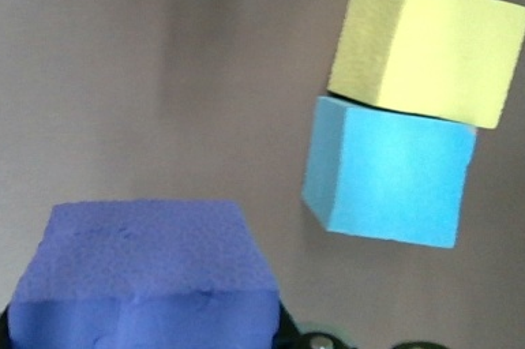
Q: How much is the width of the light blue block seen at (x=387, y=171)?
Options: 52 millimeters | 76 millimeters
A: 76 millimeters
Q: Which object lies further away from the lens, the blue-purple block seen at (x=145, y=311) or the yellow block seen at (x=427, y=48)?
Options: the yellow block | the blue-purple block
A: the yellow block
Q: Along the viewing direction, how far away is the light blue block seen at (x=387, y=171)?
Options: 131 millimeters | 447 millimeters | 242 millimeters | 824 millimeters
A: 242 millimeters
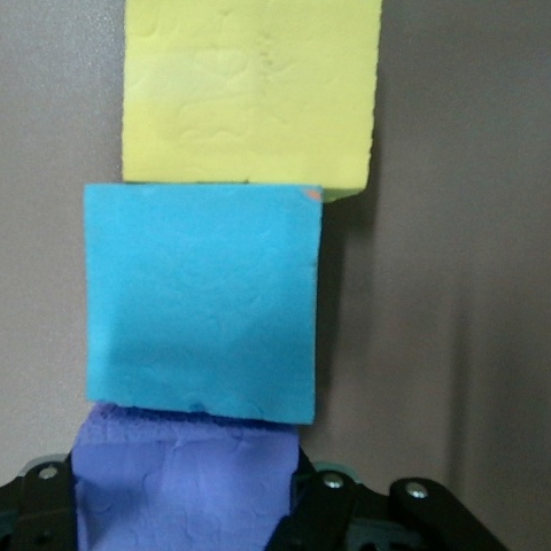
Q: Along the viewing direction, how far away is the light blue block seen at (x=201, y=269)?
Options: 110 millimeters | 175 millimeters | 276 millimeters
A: 110 millimeters
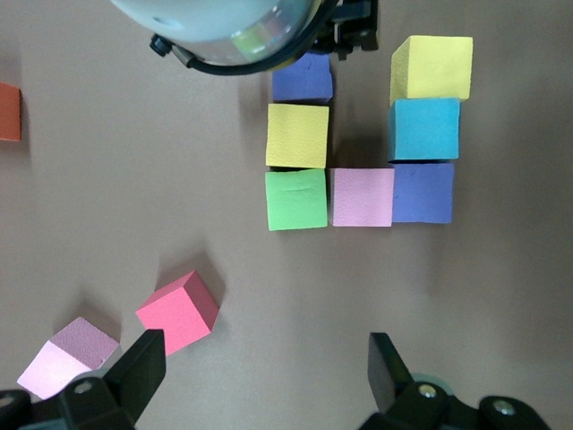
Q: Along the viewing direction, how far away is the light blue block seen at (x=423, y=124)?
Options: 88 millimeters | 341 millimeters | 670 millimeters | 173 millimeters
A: 341 millimeters
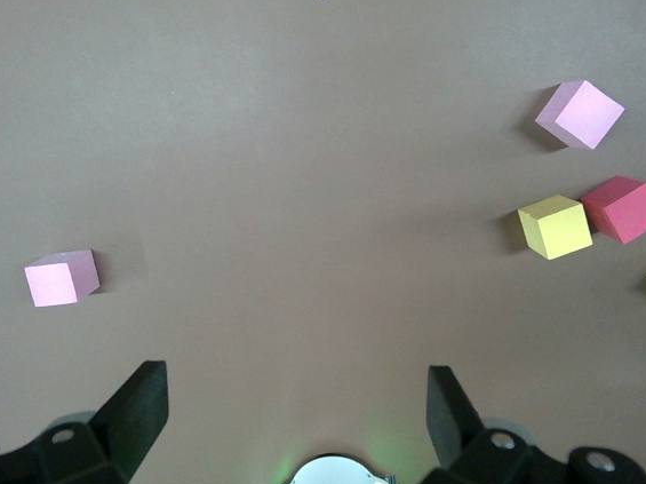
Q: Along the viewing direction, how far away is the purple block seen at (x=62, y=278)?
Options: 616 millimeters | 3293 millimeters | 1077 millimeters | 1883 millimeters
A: 616 millimeters
